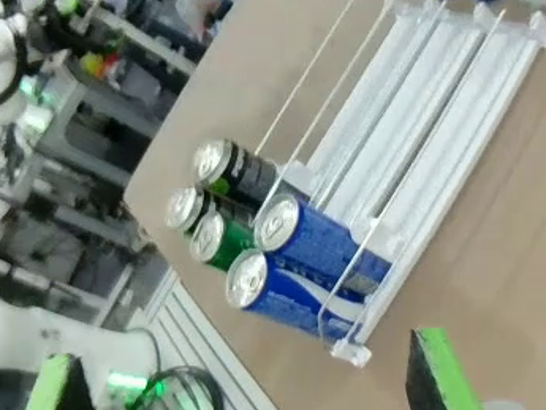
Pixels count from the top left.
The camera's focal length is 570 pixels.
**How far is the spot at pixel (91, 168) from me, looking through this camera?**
2.69 m

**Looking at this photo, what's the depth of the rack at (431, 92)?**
0.59 m

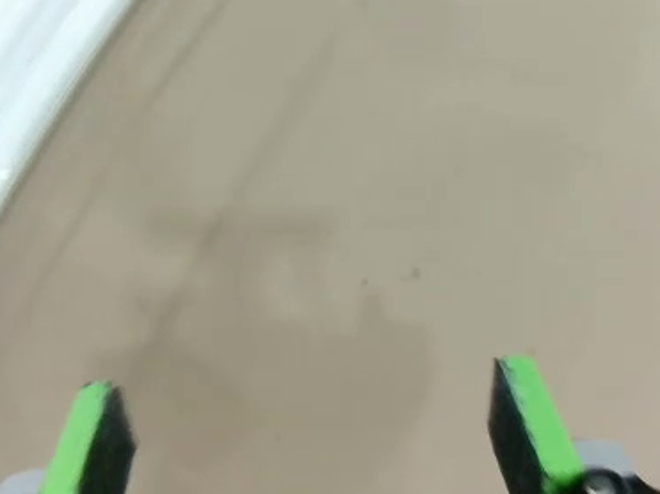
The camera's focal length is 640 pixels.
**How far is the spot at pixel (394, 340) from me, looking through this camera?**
0.31 m

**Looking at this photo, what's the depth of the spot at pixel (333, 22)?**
0.31 m

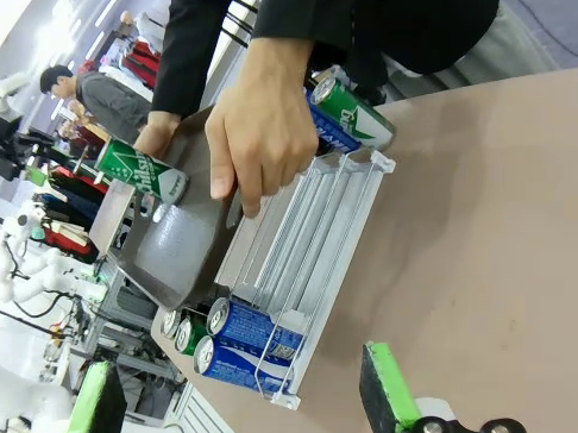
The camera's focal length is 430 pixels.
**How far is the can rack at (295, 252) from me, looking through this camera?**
0.71 m

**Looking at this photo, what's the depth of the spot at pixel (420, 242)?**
0.51 m

